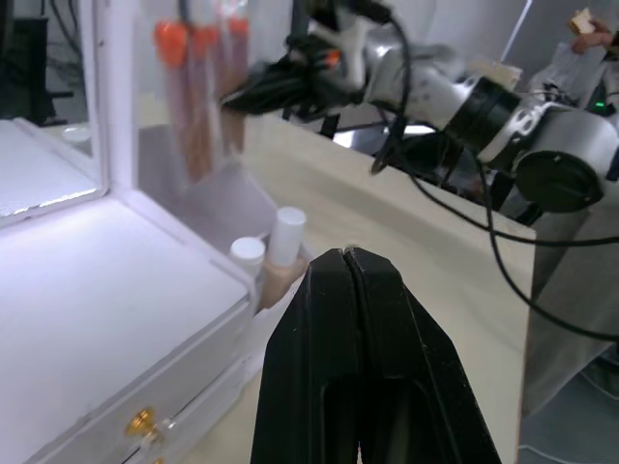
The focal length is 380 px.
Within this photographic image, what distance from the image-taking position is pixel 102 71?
213 millimetres

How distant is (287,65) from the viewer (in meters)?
0.30

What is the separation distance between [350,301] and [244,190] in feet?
0.92

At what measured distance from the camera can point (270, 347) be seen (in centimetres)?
6.7

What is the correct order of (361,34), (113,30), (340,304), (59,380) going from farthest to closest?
(361,34) → (113,30) → (59,380) → (340,304)

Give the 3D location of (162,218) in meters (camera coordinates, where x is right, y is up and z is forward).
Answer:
(-0.093, 0.007, 0.244)

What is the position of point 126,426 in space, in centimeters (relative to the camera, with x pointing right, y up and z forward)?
(-8.0, -8.7, 16.6)

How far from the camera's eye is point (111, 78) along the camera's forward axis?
0.709 feet

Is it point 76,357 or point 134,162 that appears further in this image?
point 134,162

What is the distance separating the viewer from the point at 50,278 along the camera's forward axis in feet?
0.64

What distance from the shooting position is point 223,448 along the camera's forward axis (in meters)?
0.26

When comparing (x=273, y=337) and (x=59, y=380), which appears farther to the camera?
(x=59, y=380)

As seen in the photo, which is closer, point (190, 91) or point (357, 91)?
point (190, 91)

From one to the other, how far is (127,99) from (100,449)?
0.18 m

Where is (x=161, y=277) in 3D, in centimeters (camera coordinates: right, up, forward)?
(-8.2, -2.7, 21.3)

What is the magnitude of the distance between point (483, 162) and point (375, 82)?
0.12m

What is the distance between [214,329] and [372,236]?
13.75 inches

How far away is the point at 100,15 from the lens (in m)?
0.20

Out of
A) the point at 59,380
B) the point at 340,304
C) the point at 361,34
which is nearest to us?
the point at 340,304

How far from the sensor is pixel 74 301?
0.19 m

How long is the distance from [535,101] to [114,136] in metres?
0.33

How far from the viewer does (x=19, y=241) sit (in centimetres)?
21.0

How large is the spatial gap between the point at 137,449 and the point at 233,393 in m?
0.10
